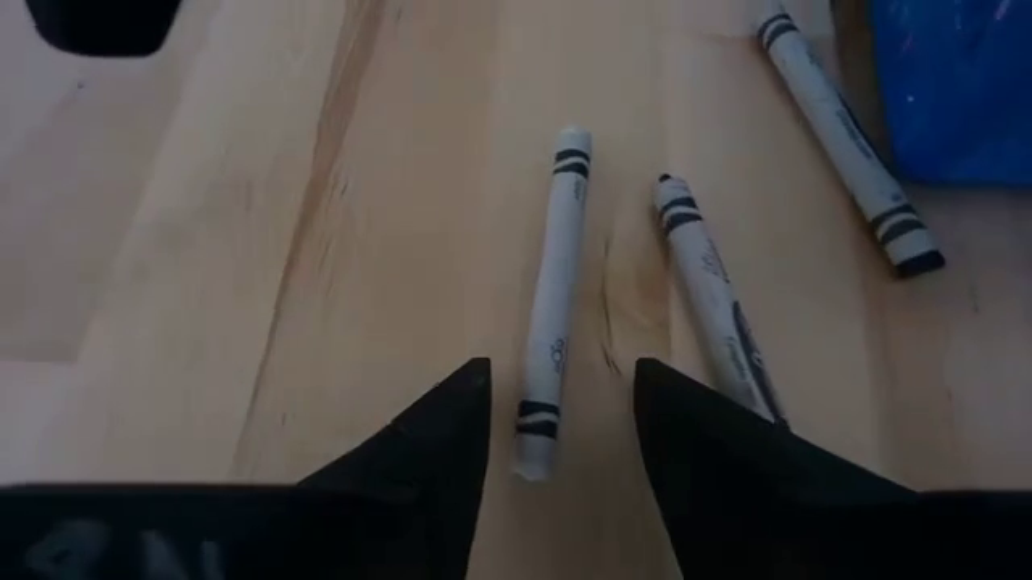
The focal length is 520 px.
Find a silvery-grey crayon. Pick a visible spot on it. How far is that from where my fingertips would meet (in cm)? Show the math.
Where the fingertips would meet: pixel (568, 386), depth ≈ 11.0 cm
Silvery-grey crayon: pixel (565, 226), depth ≈ 11.9 cm
Forward = object depth - fingertip depth = 11.9 - 11.0 = 0.9 cm
Right of the fingertips ≈ 0.0 cm
Down from the fingertips ≈ -3.5 cm
Straight-line distance = √(forward² + right² + down²) = √(0.9² + 0.0² + (-3.5)²) = 3.6 cm
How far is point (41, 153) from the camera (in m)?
0.148
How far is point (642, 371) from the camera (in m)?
0.102
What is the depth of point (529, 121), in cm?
13.6
